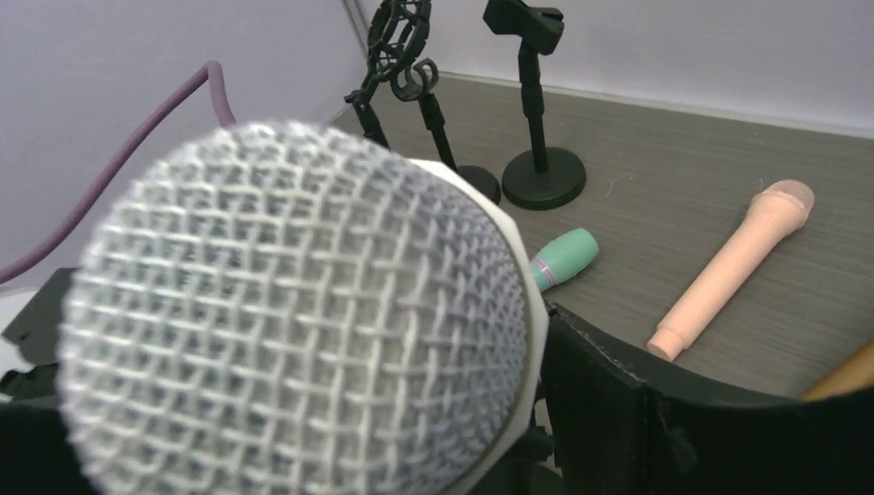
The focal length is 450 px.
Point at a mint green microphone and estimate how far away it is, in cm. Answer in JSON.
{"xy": [569, 253], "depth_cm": 46.7}
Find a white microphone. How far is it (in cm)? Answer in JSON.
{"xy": [371, 314], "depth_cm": 5.8}
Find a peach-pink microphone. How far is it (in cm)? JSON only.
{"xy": [781, 205], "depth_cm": 42.8}
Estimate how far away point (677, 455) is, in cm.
6.3
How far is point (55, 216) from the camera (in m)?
0.643
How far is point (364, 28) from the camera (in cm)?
91.5
